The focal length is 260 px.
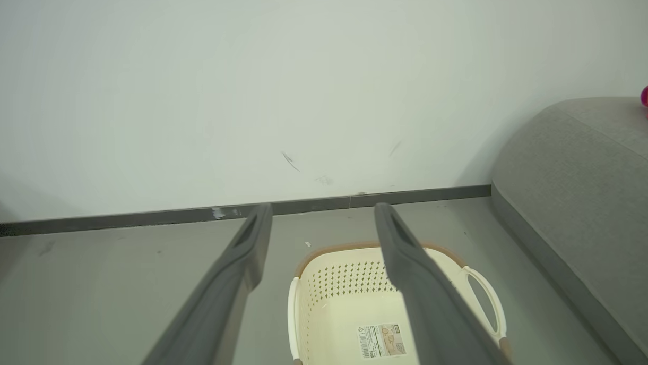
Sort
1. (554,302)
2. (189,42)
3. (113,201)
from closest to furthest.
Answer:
(189,42), (554,302), (113,201)

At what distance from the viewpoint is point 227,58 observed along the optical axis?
1.528 ft

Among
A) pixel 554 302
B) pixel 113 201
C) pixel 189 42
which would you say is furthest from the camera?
pixel 113 201

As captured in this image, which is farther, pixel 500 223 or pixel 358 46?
pixel 500 223

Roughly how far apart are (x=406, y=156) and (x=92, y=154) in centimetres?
72.2

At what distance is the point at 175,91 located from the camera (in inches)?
19.48

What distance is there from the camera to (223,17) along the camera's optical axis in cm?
42.3

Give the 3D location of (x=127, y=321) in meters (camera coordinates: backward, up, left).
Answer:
(-0.523, -0.278, 0.394)

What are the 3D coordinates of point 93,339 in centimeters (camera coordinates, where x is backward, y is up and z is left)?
(-49.4, -30.3, 44.4)

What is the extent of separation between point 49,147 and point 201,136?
322mm

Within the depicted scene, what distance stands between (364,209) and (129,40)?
2.088 ft

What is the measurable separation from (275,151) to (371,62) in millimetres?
284

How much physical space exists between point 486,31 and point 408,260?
0.59 meters

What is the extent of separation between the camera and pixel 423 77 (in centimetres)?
52.9

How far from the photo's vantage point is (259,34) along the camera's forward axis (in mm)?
445

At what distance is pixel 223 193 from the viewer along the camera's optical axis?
67.7 centimetres

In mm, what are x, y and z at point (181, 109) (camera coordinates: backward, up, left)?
(-520, 145, 284)

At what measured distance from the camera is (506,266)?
0.61m

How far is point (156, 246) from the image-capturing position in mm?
660

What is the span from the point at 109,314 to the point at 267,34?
634 millimetres

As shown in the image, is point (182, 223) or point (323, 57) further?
point (182, 223)

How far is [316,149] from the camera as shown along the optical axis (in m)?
0.62
